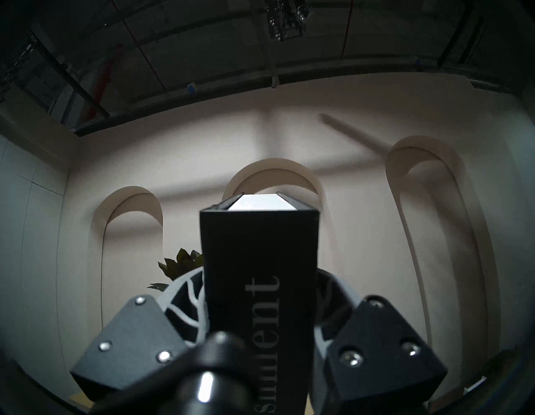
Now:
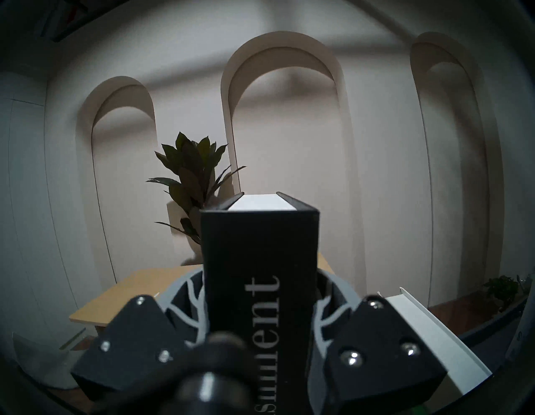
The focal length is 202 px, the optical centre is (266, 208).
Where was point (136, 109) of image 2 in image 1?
[147, 214]
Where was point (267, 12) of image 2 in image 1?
[261, 141]
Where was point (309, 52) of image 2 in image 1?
[296, 172]
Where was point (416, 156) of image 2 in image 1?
[400, 260]
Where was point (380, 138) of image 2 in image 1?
[363, 246]
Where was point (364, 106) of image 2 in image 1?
[345, 219]
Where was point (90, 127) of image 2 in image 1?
[104, 224]
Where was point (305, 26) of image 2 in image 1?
[291, 154]
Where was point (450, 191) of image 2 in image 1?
[442, 285]
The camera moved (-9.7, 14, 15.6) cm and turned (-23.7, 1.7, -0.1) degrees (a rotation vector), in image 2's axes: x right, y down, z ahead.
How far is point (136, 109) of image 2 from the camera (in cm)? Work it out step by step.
In image 1: (147, 214)
Lens distortion: too large to triangulate
Depth ≈ 150.6 cm
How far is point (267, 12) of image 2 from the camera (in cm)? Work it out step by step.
In image 1: (261, 141)
Lens distortion: too large to triangulate
Depth ≈ 119.5 cm
